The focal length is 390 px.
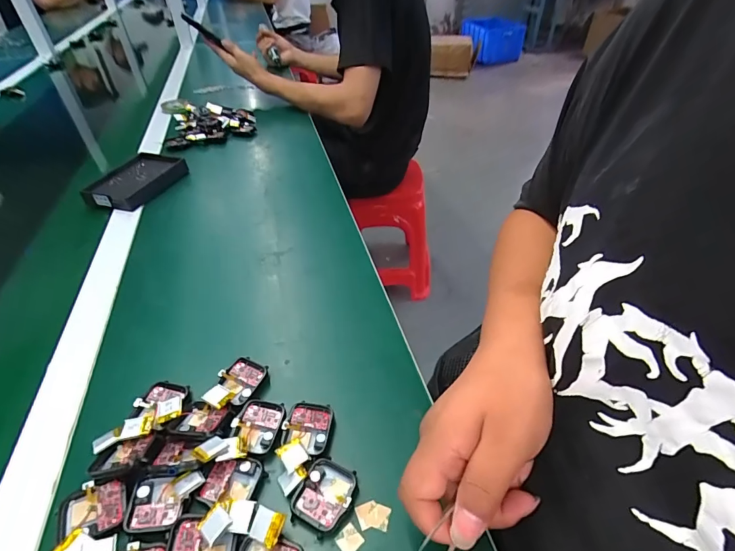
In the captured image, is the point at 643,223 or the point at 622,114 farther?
the point at 622,114

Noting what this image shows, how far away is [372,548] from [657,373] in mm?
208

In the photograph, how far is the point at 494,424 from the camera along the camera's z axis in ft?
0.75

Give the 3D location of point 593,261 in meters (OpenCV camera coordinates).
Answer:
(0.136, -0.008, 0.232)

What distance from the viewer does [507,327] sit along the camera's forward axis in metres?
0.28

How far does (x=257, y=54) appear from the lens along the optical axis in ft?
4.07

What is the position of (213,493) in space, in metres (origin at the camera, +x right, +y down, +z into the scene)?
(-0.111, 0.157, 0.279)

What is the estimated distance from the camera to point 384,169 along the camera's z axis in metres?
1.16

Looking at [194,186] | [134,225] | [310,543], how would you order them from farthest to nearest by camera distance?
[194,186] → [134,225] → [310,543]

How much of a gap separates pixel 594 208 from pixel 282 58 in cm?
124.1

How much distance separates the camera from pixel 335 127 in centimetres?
100.8

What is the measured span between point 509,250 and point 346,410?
21.4 centimetres

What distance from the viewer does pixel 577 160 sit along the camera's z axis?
11.53 inches

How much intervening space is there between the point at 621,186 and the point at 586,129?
0.267 feet

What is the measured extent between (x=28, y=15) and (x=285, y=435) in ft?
5.52

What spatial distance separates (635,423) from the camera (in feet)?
0.72

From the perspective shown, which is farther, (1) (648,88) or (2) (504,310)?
(2) (504,310)

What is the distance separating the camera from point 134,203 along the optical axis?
0.57 m

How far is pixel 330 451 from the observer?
305 mm

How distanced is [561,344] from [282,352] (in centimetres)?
25.0

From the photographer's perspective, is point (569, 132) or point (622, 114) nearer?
point (622, 114)

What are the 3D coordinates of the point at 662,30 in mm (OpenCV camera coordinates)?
(171, -142, 225)

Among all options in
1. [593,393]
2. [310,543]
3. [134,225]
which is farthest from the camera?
[134,225]
